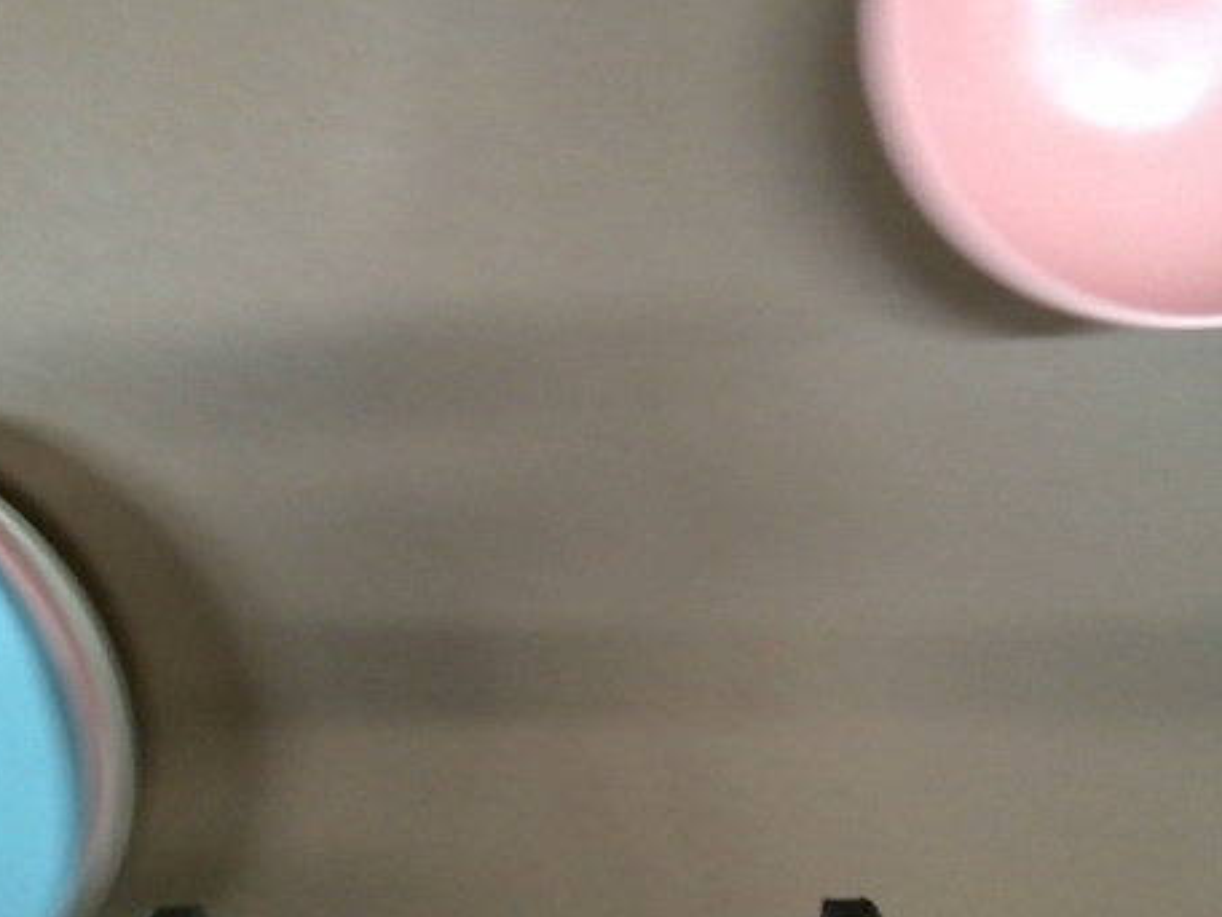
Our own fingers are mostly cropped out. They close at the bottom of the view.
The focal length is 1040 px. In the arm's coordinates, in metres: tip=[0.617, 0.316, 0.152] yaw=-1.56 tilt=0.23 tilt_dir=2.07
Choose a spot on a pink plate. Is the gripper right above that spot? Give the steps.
Pink plate: pixel (1156, 103)
Where the gripper would land: (649, 625)
Offset right in the image: about 0.125 m
Offset up in the image: about 0.140 m
Image right, in the arm's axes = (cos(yaw), sin(yaw)) = (cos(-1.56), sin(-1.56)) = (0.011, -1.000)
Image up, in the arm's axes = (-sin(yaw), cos(yaw)) = (1.000, 0.011)
Move = offset right * image right + offset up * image up = 0.125 * (0.011, -1.000) + 0.140 * (1.000, 0.011) = (0.141, -0.123) m
Target = tip + move = (0.617, 0.316) + (0.141, -0.123) = (0.758, 0.193) m
Length of the move = sqrt(0.141^2 + (-0.123)^2) = 0.187 m
Lined up (within 0.02 m)? 0.187 >= 0.02, so no
